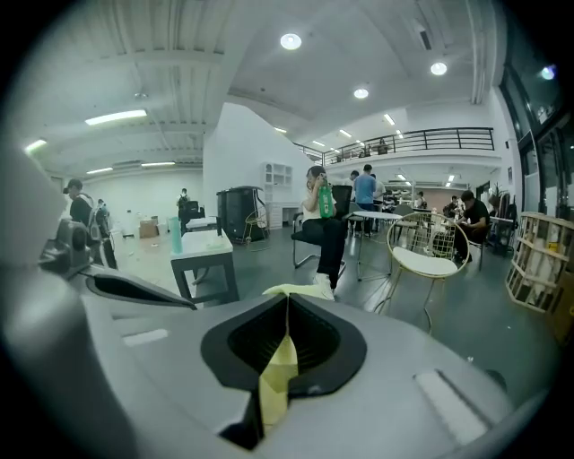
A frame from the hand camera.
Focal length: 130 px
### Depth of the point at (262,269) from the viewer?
1.51 m

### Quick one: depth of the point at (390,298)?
0.91 m

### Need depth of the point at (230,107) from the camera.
2.61 m

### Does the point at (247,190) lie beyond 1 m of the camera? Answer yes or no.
yes

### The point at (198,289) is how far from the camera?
0.91 m

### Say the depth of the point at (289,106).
4.84 m

